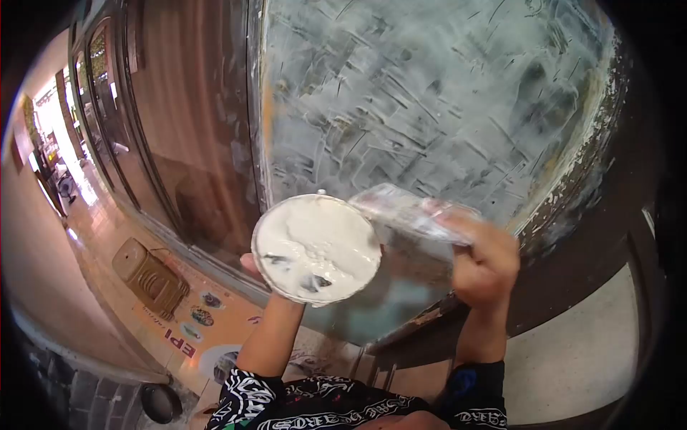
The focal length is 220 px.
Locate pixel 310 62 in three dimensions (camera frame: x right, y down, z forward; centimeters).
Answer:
(-4.0, -24.7, 28.3)

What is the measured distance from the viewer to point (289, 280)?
0.773 ft

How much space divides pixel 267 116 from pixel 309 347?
1.460 meters

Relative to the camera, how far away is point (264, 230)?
264mm

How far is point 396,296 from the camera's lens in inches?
26.65

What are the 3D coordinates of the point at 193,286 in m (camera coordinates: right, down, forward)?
(-1.173, 0.558, 1.484)

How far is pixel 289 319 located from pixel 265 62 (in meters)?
0.436

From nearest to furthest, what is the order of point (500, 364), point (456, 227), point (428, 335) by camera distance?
point (456, 227) < point (500, 364) < point (428, 335)

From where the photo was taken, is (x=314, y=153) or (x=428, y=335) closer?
(x=314, y=153)

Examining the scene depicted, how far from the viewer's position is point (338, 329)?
123.8cm

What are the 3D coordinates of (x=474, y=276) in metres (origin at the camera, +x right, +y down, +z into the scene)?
(0.129, 0.054, 0.170)

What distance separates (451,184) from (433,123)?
0.121 meters

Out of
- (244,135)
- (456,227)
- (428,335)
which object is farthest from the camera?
(428,335)

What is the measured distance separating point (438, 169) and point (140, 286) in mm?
1634

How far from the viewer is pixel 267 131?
0.411 m

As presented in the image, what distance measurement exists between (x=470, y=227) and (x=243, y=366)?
41.5cm

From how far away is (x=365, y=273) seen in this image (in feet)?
0.815

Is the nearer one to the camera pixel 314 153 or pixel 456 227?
pixel 456 227

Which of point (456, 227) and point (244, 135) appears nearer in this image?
point (456, 227)

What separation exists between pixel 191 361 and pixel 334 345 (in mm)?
1066

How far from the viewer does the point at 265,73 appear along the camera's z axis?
1.042 feet

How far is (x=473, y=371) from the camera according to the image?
249mm

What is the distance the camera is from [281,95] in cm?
34.2
